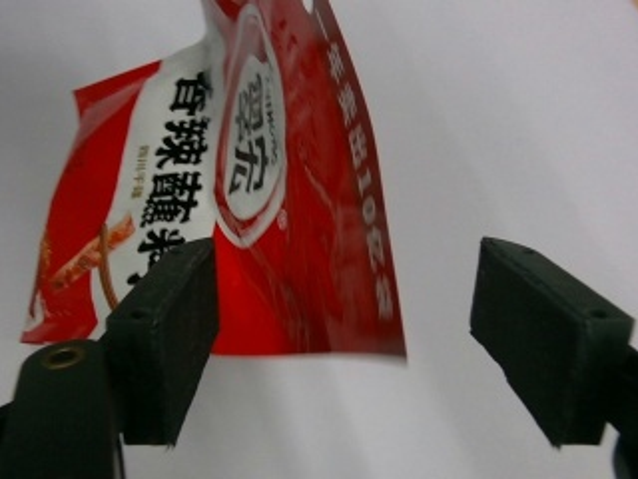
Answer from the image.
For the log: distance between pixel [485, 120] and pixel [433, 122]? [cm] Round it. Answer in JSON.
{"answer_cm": 4}
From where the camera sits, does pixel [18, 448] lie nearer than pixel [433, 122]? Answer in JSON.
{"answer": true}
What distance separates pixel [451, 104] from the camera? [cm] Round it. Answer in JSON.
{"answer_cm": 29}
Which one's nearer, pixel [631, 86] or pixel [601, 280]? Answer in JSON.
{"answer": "pixel [601, 280]"}
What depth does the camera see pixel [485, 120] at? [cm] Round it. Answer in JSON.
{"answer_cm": 29}
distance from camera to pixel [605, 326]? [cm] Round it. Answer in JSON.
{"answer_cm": 7}
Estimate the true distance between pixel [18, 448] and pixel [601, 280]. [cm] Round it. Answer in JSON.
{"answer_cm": 29}
